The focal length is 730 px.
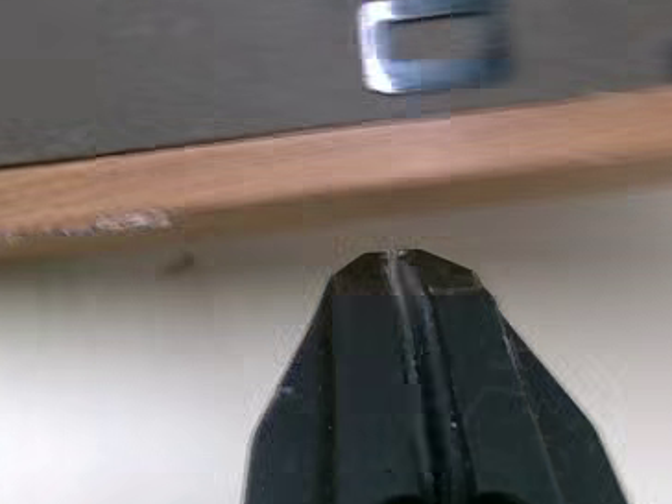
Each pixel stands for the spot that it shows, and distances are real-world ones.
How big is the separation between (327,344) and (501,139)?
39 millimetres

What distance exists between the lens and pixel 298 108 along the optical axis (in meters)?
0.102

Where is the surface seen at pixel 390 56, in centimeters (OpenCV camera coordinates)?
(0.8, -2.8, 10.3)

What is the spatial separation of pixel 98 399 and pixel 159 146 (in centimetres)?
4.7

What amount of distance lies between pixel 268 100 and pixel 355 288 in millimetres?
35

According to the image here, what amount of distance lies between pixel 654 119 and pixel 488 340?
1.71 inches

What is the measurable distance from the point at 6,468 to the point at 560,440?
91 millimetres

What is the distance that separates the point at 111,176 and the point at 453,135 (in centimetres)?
4.7

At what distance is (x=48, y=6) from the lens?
0.109 metres

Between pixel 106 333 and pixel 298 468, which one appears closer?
pixel 298 468

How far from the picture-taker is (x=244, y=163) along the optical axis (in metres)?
0.099

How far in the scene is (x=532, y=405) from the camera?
0.224 feet

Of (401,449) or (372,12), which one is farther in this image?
(372,12)

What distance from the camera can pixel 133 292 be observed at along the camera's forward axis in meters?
0.127

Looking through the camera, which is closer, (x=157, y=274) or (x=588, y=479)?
(x=588, y=479)

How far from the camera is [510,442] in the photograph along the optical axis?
64mm

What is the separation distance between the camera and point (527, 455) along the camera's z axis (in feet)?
0.207

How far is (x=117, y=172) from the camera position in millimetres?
100

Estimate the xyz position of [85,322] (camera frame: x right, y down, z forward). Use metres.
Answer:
(-0.043, 0.012, 0.126)

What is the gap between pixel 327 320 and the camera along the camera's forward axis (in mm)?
78

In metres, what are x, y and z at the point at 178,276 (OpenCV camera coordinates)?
(-0.028, 0.004, 0.127)
